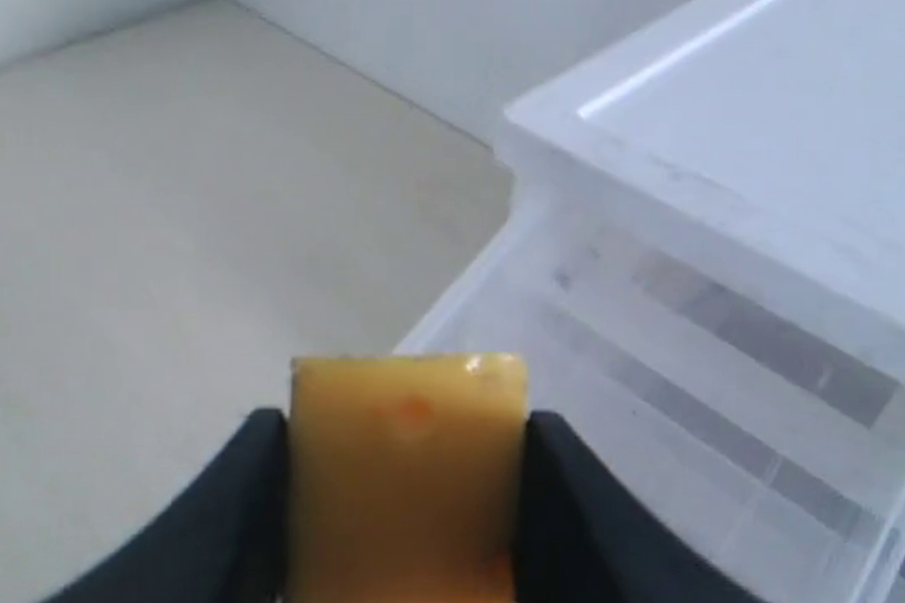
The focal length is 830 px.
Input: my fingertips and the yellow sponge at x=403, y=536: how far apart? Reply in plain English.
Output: The separation between the fingertips and the yellow sponge at x=403, y=536 measures 1.2 centimeters.
